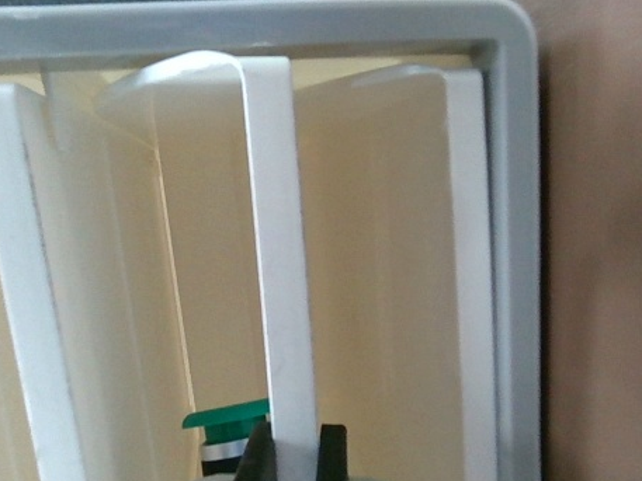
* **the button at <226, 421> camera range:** 197mm
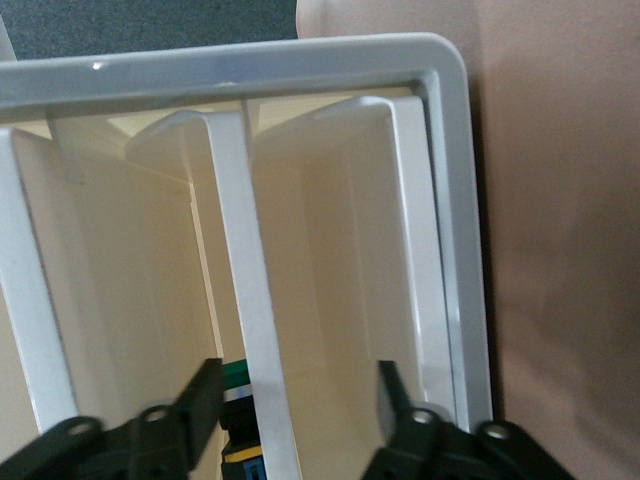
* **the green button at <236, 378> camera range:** 178mm
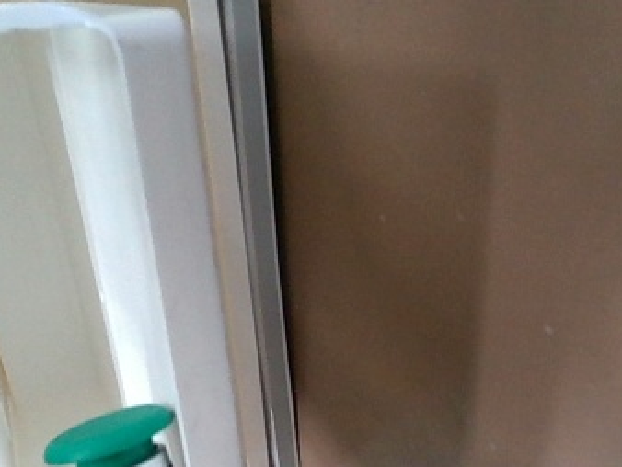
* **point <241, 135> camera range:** 316mm
